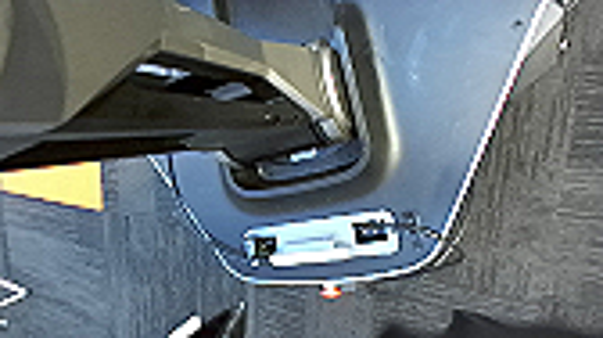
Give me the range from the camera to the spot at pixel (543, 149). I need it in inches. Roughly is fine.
21
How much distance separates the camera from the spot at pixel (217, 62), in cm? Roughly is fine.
22
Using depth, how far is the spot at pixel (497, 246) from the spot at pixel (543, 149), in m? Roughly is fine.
0.19
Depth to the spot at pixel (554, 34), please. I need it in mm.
346
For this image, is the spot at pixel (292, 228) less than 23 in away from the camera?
Yes
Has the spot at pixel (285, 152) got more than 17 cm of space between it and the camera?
Yes
